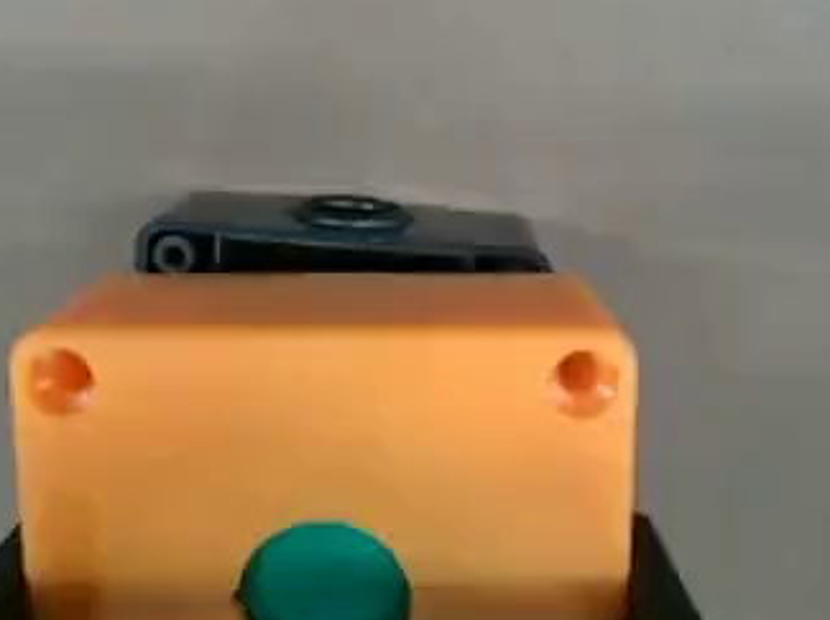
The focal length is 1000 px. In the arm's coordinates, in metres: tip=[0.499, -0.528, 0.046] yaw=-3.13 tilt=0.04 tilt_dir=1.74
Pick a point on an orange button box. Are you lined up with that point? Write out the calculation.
Orange button box: pixel (323, 537)
Spot straight below the gripper: (345, 536)
Gap right in the picture ≈ -0.001 m
Gap up in the picture ≈ 0.015 m
Picture right, in the arm's axes = (cos(yaw), sin(yaw)) = (cos(-3.13), sin(-3.13)) = (-1.000, -0.012)
Picture up, in the arm's axes = (-sin(yaw), cos(yaw)) = (0.012, -1.000)
Move = gap right × picture right + gap up × picture up = -0.001 × (-1.000, -0.012) + 0.015 × (0.012, -1.000) = (0.001, -0.015) m
Target = tip + move = (0.499, -0.528) + (0.001, -0.015) = (0.500, -0.543) m
Distance to move = √(0.001² + (-0.015)²) = 0.015 m
Lined up (within 0.02 m)? 0.015 < 0.02, so yes
